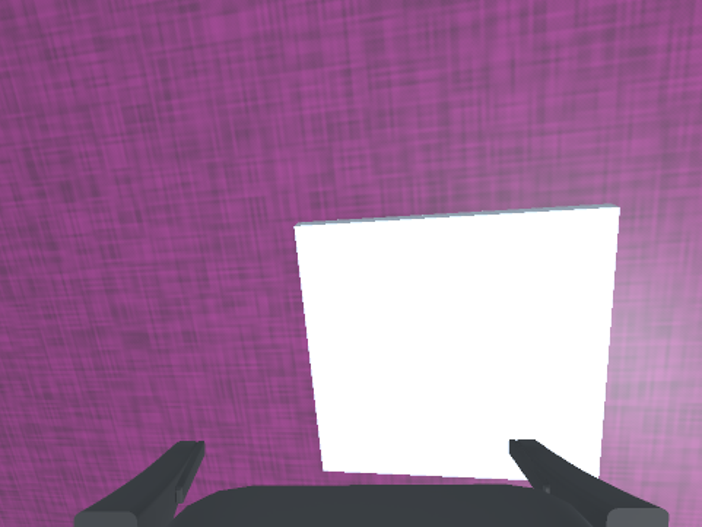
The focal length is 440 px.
- The tile: how far above or below the gripper axis, as the wrist camera sees it? (Unit: cm)
- 2.3 centimeters up
- Alignment to the surface at (562, 202), two components please: lateral and vertical. (Unit: cm)
- 7.0 centimeters to the right, then 7.3 centimeters up
- Tell me the gap between the fingertips and the surface at (155, 257). (Unit: cm)
- About 10.7 centimeters
